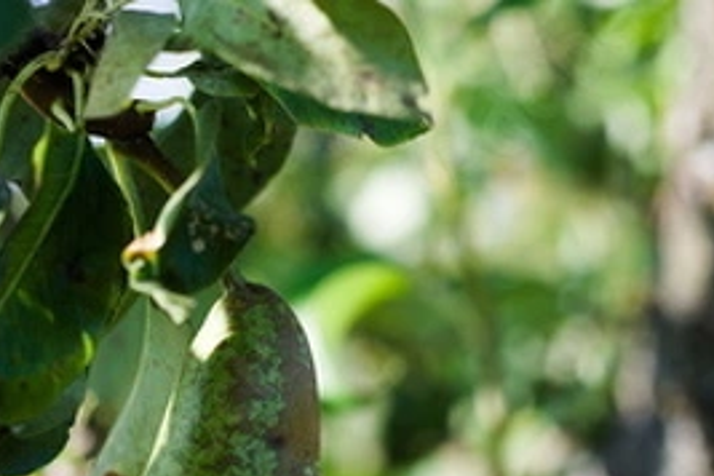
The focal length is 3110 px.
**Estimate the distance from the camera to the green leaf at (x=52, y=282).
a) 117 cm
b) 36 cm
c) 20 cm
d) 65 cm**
d

